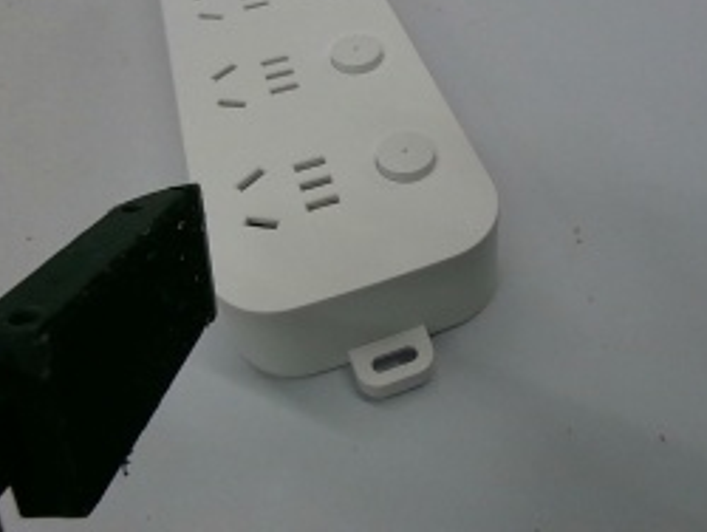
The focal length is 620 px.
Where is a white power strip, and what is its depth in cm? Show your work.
Location: (335, 168)
Edges: (188, 163), (444, 103)
Apparent size = sqrt((444 - 188)**2 + (163 - 103)**2) = 263 px
Real size ~ 6.7 cm
Distance from the camera = focal length * real size / apparent size = 620 * 6.7 / 263 = 15.8 cm
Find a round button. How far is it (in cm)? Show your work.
Location: (405, 157)
Edges: (377, 158), (434, 158)
Apparent size = 434 - 377 = 57 px
Real size ~ 1.3 cm
Distance from the camera = focal length * real size / apparent size = 620 * 1.3 / 57 = 14.1 cm
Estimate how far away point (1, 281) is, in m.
0.165
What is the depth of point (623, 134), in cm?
19.9
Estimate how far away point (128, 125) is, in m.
0.206
